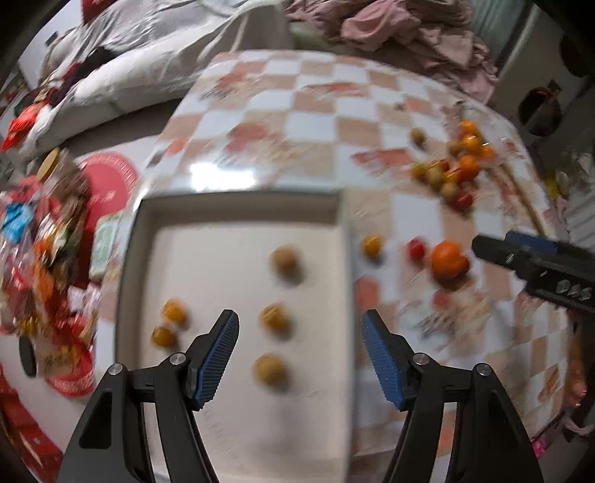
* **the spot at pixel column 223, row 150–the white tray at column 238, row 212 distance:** 9.8 cm
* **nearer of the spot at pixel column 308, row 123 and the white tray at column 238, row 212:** The white tray at column 238, row 212
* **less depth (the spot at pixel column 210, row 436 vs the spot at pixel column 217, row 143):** The spot at pixel column 210, row 436
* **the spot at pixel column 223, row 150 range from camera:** 25.5 cm
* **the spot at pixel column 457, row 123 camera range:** 27.1 cm
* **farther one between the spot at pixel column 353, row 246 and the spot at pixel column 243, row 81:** The spot at pixel column 243, row 81
